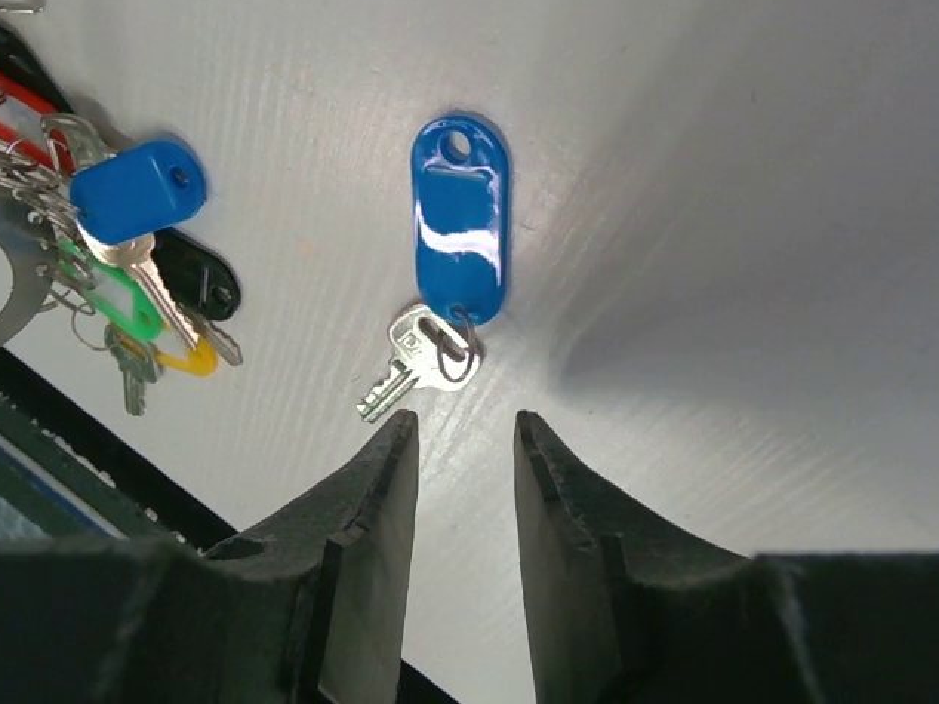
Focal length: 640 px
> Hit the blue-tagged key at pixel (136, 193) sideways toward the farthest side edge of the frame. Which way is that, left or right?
right
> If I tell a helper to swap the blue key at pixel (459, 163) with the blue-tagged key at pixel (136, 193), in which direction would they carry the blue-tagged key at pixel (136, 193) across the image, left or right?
right
